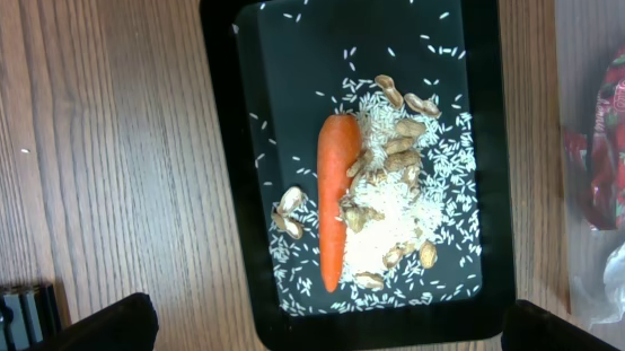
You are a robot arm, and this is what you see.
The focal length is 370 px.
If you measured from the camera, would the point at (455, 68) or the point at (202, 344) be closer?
the point at (455, 68)

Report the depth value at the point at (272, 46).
about 277 mm

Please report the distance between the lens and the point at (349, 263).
about 285 mm

